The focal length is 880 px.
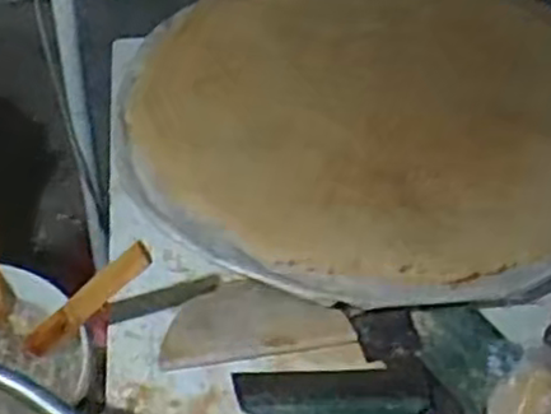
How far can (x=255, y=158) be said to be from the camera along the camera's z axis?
1105mm

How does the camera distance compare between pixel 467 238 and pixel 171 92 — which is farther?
pixel 171 92

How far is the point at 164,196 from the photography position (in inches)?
40.91

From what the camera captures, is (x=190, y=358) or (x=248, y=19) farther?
(x=248, y=19)

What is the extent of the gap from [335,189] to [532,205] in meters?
0.234

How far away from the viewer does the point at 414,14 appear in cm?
127.1

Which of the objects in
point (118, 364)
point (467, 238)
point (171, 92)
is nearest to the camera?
point (118, 364)

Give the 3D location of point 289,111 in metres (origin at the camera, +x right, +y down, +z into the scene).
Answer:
(0.018, -0.125, 1.169)

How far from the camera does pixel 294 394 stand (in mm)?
901

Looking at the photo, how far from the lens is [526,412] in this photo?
0.867m

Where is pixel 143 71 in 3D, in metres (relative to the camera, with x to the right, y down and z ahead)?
(-0.179, -0.182, 1.190)

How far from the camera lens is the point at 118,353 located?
921mm

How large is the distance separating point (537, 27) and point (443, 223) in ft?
1.310

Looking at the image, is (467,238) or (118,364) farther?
(467,238)

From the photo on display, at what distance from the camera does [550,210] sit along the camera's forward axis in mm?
1051

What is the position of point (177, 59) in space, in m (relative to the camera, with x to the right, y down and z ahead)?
(-0.135, -0.203, 1.212)

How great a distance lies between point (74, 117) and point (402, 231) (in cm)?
70.1

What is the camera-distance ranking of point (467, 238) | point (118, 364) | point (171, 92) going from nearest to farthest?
point (118, 364) → point (467, 238) → point (171, 92)

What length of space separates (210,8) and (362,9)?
0.217 m

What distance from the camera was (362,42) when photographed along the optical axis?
4.055ft

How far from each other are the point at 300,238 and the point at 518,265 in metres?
0.238

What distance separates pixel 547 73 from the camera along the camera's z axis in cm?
118.8

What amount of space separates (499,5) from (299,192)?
17.76 inches
